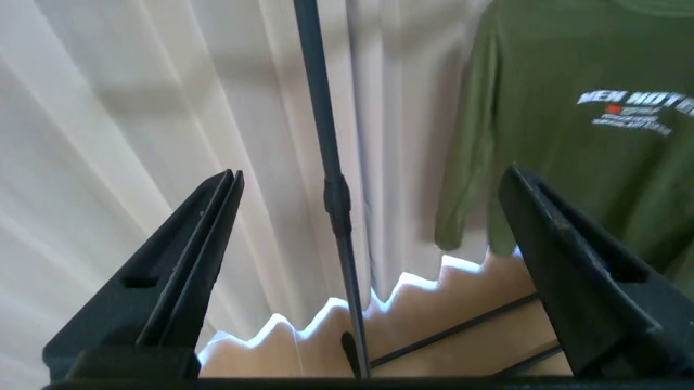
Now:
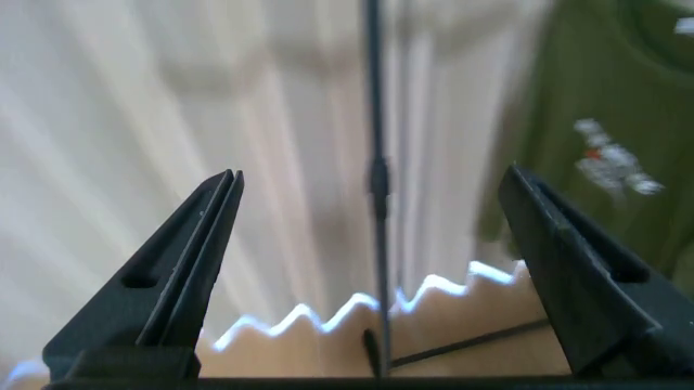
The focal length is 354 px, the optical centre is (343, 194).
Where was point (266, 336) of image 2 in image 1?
[244, 348]
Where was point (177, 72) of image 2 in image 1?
[119, 92]
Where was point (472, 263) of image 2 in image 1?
[443, 258]
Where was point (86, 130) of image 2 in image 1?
[22, 159]
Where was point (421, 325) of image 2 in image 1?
[397, 324]
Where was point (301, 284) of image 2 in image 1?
[274, 294]
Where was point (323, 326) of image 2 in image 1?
[301, 333]
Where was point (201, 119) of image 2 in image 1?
[150, 139]
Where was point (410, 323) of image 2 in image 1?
[386, 323]
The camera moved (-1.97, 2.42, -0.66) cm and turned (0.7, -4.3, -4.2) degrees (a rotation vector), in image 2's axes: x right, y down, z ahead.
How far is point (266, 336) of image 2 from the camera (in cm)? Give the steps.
In image 1: (244, 348)
Lens distortion: small
With the camera's turn undone = (244, 348) rotated by (-0.7, 4.3, 4.2) degrees = (261, 344)
Parallax in y = 344 - 336 = 8 px, too small to triangulate
Depth by eye: about 112.6 cm
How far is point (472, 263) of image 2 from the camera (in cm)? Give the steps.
In image 1: (443, 258)
Lens distortion: small
With the camera's turn undone = (443, 258) rotated by (-0.7, 4.3, 4.2) degrees = (467, 272)
Parallax in y = 272 - 263 = 9 px, too small to triangulate
Depth by eye: about 109.5 cm
